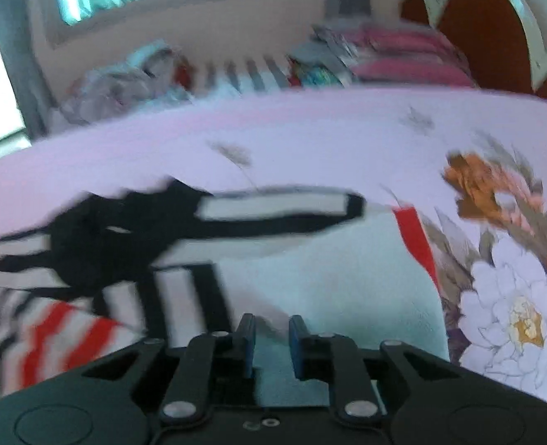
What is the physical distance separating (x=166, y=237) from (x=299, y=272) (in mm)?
106

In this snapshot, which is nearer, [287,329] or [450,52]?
[287,329]

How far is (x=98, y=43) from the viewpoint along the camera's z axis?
1284mm

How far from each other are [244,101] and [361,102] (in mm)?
154

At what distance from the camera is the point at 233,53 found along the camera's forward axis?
1.488 meters

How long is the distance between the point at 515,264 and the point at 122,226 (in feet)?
1.070

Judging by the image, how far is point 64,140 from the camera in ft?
1.240

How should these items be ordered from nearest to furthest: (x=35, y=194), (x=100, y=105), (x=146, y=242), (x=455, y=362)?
(x=455, y=362) → (x=146, y=242) → (x=35, y=194) → (x=100, y=105)

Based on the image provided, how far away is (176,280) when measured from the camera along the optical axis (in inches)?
7.38

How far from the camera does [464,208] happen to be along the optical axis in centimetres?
23.6

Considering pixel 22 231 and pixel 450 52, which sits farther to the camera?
pixel 450 52

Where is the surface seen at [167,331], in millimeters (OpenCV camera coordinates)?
(-63, 63, 165)

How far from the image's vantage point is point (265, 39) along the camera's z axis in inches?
57.73

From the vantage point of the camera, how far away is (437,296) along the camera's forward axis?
0.541 ft

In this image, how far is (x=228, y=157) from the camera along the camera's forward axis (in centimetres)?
29.8

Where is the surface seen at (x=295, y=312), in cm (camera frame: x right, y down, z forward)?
(1.3, 5.2, 17.2)

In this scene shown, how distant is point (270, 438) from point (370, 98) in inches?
16.53

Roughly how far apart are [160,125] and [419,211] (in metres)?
0.316

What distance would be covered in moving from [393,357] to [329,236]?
135 mm

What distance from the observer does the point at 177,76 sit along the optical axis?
1193mm

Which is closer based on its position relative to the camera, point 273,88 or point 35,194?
point 35,194

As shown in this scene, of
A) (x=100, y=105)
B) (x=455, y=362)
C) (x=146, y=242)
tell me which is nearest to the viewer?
(x=455, y=362)

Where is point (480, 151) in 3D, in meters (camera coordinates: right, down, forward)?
(0.243, -0.090, 0.296)
